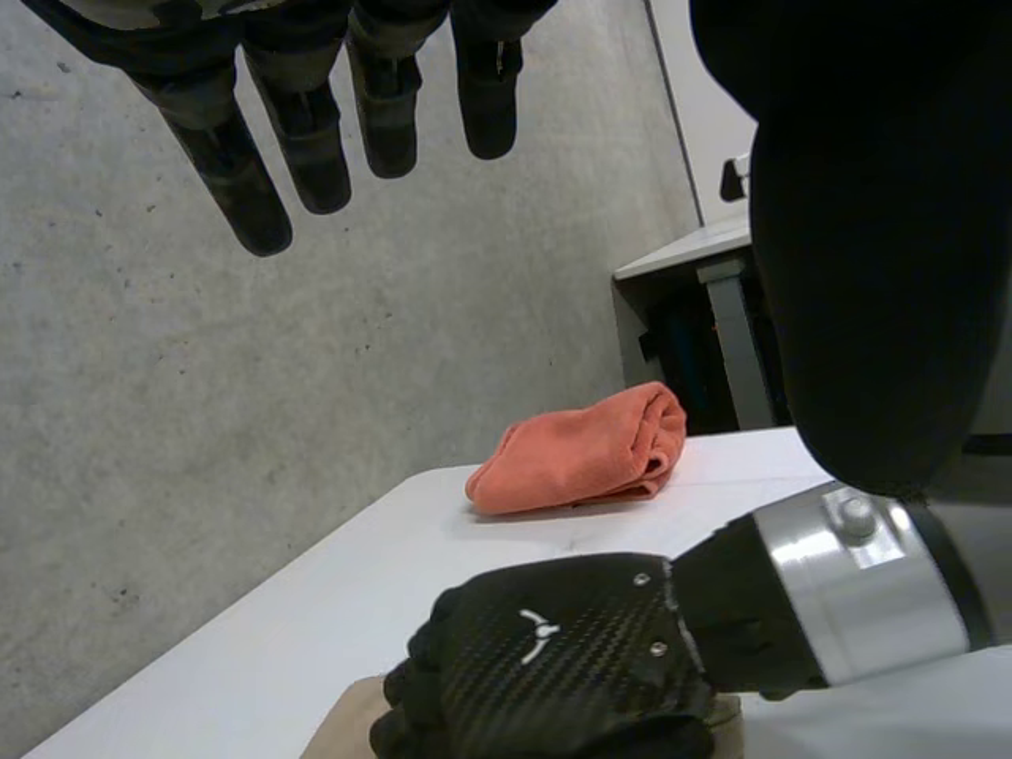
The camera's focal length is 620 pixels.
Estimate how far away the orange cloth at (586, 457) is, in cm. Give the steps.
Real size ≈ 24.7 cm
Endpoints: (467, 494), (686, 427)
Size in pixels = √((686 - 467)² + (494 - 427)²) = 229 px
Distance from the camera = focal length · real size / size in pixels = 620 · 24.7 / 229 = 66.9 cm
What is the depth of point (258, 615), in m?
0.643
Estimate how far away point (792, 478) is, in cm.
56.0
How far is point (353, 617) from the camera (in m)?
0.570
